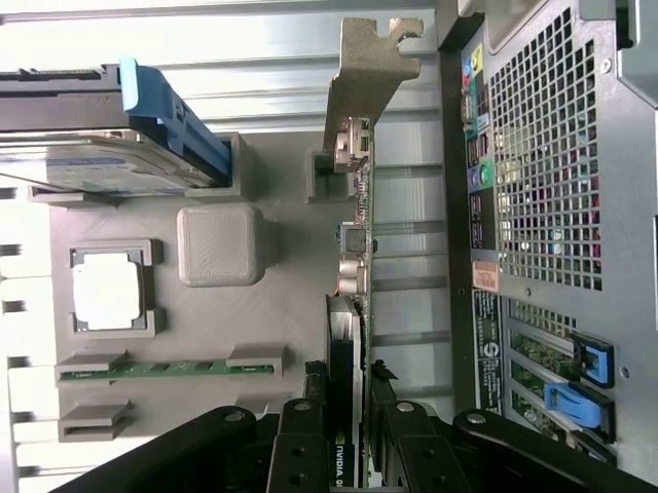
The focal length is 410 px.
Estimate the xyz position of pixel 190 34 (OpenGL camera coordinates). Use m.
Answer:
(-0.097, 0.154, -0.284)

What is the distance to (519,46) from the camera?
0.197 m

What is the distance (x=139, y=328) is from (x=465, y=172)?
0.241 meters

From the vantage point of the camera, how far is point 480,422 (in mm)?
98

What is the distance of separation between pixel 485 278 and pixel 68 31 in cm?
33.3

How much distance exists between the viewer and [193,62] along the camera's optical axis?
0.284m

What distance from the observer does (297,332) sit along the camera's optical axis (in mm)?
284

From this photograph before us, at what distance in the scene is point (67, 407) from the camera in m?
0.280

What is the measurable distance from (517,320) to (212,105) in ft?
0.824

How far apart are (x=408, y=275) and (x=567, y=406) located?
142 mm

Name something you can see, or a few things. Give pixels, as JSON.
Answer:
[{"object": "gpu", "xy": [356, 257]}]

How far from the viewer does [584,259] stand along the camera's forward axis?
0.512 feet

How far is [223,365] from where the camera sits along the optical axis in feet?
0.878

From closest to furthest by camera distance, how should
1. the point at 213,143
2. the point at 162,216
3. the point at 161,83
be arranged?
1. the point at 161,83
2. the point at 213,143
3. the point at 162,216

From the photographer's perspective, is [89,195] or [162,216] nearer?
[89,195]

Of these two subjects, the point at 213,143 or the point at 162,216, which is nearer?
the point at 213,143

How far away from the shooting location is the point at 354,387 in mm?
132

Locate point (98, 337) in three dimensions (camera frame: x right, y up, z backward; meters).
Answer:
(-0.152, -0.057, -0.265)
